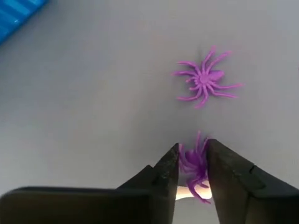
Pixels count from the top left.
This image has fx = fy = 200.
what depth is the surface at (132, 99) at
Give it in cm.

10.2 centimetres

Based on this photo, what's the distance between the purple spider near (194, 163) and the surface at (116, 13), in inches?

3.3 inches

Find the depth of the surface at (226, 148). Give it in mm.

87 millimetres

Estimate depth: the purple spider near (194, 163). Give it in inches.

4.0 inches

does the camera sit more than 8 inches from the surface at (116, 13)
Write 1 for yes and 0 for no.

0

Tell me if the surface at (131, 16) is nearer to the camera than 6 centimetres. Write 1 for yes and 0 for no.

0

